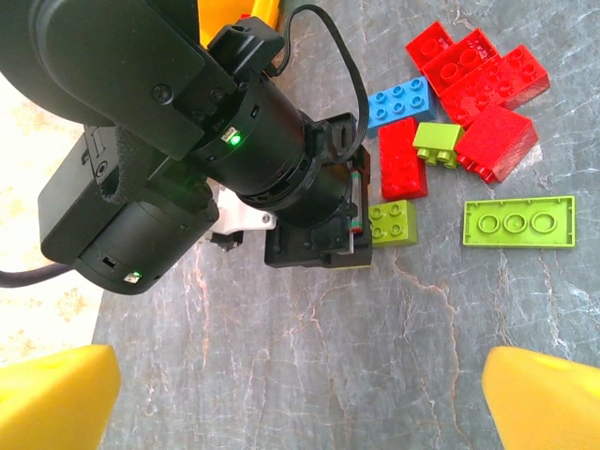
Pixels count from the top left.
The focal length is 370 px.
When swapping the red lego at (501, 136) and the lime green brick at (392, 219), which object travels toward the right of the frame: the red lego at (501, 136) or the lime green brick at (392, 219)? The lime green brick.
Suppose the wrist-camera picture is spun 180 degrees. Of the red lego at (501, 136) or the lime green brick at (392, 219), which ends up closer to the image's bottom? The red lego.
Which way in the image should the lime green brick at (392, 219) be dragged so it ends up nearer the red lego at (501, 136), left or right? Right.
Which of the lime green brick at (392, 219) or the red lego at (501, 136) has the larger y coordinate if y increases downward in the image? The lime green brick.
